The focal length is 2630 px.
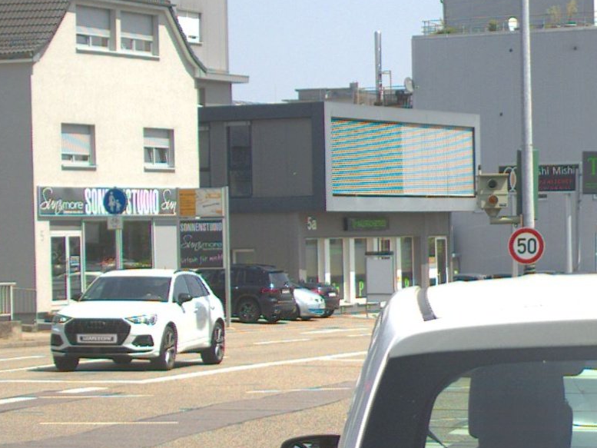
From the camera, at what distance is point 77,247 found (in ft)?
252

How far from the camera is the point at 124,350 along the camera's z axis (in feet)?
135

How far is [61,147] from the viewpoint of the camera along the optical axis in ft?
249

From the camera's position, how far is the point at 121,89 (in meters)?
79.1

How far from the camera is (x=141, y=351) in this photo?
1621 inches

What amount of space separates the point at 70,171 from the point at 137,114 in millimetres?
4247

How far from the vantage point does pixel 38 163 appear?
76.3 meters

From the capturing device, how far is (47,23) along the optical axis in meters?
77.2

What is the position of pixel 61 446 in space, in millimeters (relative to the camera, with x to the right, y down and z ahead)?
(-2042, 1909, 22856)

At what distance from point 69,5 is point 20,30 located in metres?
1.59

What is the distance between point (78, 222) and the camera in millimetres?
77179

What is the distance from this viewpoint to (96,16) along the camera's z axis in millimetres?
78133

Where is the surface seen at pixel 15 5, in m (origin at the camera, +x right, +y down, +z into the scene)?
(-8.30, -6.37, 78.53)

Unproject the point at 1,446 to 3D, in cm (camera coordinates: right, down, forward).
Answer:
(-253, 189, 2269)

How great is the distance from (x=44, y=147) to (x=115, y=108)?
139 inches
